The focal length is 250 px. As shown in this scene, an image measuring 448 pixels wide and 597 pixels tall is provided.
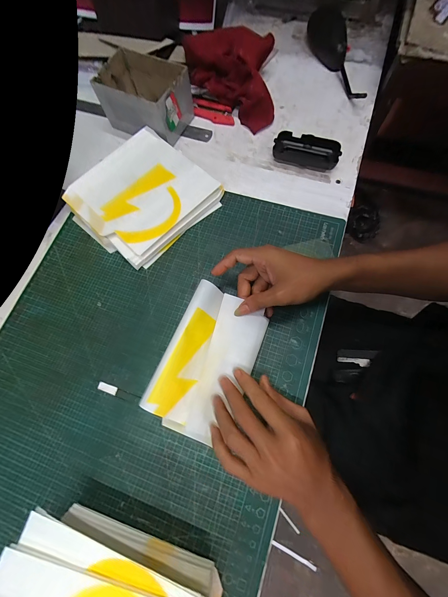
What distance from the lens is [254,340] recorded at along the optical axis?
338 millimetres

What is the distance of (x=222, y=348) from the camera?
325mm

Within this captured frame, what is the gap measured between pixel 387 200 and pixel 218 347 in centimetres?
134.0

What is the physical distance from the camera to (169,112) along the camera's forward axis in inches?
17.40

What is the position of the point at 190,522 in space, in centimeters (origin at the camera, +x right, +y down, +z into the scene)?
(-4.0, 26.8, 30.2)

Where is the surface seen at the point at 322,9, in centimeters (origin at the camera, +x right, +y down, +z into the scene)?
(22.3, -65.8, 57.3)

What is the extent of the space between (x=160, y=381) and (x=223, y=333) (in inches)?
3.88

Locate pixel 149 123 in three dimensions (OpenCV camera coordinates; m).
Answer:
(-0.135, -0.315, 0.455)

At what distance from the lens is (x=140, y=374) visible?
0.356 meters

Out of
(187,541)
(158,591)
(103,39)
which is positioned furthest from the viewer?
(103,39)

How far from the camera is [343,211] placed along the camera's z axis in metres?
0.423

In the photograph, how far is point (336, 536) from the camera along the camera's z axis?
0.811 feet

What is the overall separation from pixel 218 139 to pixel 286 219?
226mm

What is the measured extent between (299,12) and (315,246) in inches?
26.05

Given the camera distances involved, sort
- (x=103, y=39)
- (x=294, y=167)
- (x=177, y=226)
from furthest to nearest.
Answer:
(x=103, y=39), (x=294, y=167), (x=177, y=226)

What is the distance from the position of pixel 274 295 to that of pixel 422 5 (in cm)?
58.8

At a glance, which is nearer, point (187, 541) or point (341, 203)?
point (187, 541)

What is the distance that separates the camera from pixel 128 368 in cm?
36.0

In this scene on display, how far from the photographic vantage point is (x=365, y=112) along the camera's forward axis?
493mm

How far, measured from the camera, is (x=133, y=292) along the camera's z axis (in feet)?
1.295

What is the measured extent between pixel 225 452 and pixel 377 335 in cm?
34.5

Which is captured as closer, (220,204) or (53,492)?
(53,492)

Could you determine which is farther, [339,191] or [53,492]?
[339,191]
